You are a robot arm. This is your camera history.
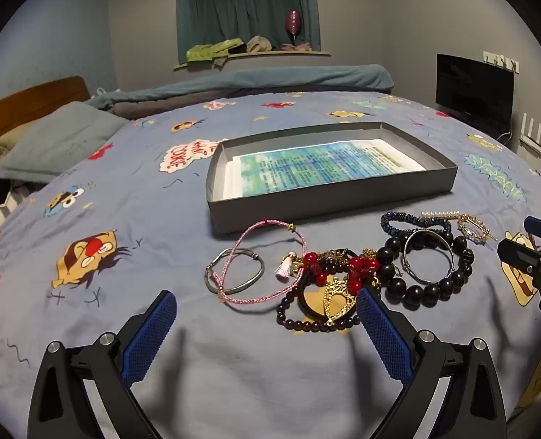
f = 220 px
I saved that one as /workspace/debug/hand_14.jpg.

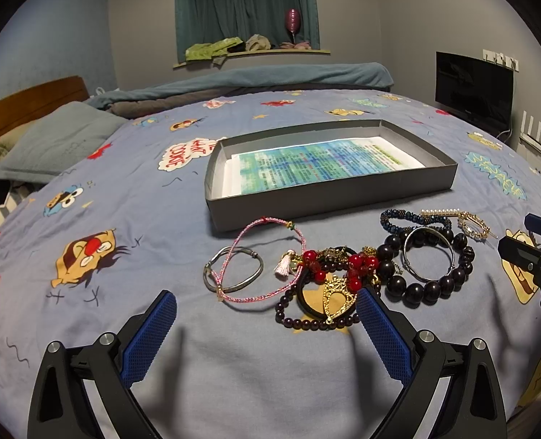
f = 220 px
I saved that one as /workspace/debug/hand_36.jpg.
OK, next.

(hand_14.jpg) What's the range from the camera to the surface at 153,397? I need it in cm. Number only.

8.6

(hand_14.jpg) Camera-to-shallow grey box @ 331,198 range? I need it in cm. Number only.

19.4

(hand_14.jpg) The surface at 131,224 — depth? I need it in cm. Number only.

23.5

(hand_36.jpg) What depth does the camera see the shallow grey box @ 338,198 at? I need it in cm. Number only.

19.6

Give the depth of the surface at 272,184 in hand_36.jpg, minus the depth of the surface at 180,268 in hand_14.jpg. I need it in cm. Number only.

8.9

